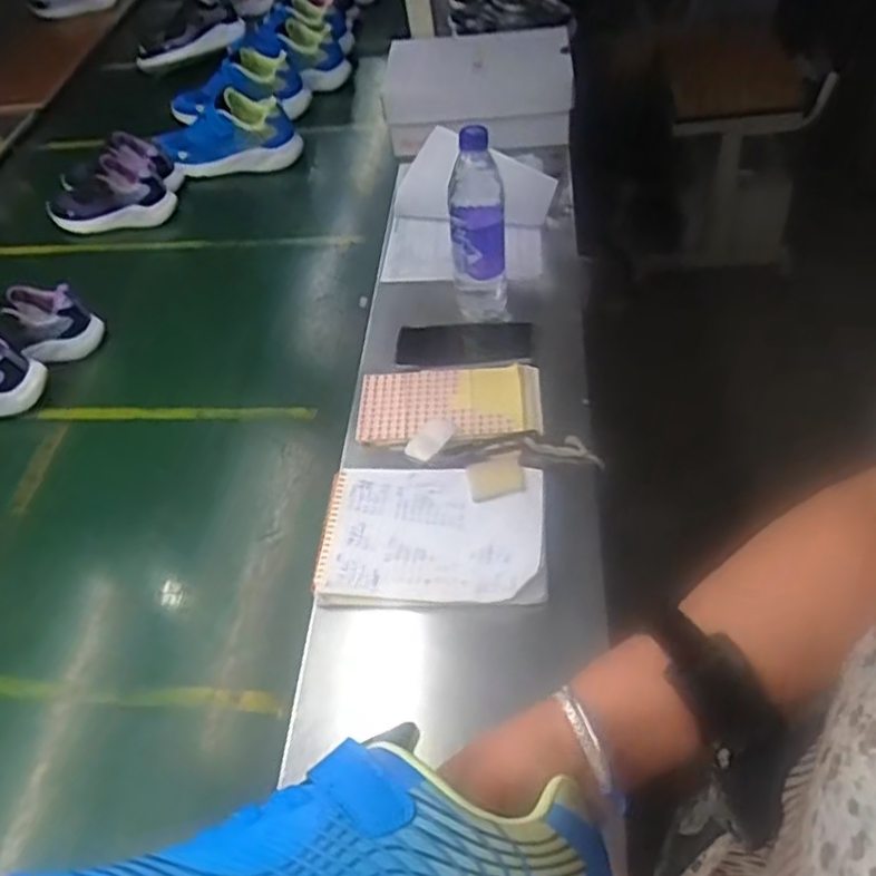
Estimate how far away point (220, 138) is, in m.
1.202
